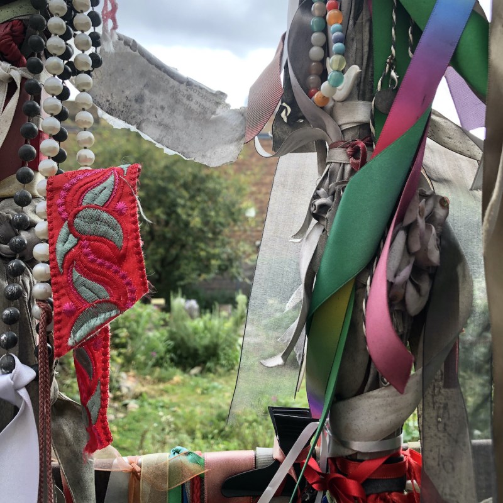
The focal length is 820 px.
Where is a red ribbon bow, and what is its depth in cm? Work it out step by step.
Location: (354, 151)
Edge pixels: (334, 141), (366, 156)
Size in the image = sqrt((366 - 334)**2 + (156 - 141)**2) = 35 px
Physical size ~ 2.8 cm
Depth = focal length * physical size / size in the image = 820 * 2.8 / 35 = 65.6 cm
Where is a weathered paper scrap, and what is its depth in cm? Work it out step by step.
Location: (167, 105)
Edge pixels: (102, 66), (240, 149)
Size in the image = sqrt((240 - 102)**2 + (149 - 66)**2) = 161 px
Physical size ~ 14.8 cm
Depth = focal length * physical size / size in the image = 820 * 14.8 / 161 = 75.4 cm
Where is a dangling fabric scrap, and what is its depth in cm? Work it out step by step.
Location: (95, 387)
Edge pixels: (93, 337), (95, 450)
Size in the image = sqrt((95 - 93)**2 + (450 - 337)**2) = 113 px
Physical size ~ 9.5 cm
Depth = focal length * physical size / size in the image = 820 * 9.5 / 113 = 68.9 cm
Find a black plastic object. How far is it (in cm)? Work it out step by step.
Location: (285, 441)
Edge pixels: (243, 496), (303, 409)
Size in the image = sqrt((303 - 243)**2 + (496 - 409)**2) = 106 px
Physical size ~ 9.5 cm
Depth = focal length * physical size / size in the image = 820 * 9.5 / 106 = 73.5 cm
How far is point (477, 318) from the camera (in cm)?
63.4
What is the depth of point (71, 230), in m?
0.660
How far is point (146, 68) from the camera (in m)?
0.754
